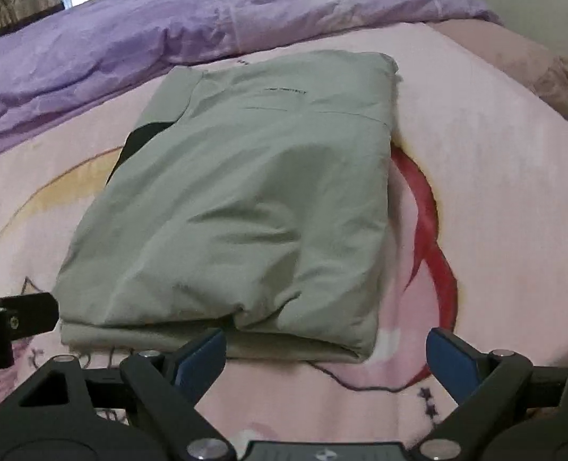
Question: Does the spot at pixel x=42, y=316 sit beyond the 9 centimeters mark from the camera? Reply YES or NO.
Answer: YES

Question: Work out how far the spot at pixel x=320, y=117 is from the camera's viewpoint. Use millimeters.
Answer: About 329 millimeters

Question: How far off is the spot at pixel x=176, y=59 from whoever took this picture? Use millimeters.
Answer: About 617 millimeters

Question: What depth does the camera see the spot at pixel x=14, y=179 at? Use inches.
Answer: About 18.6 inches

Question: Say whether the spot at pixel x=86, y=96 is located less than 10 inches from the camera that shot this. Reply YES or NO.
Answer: NO

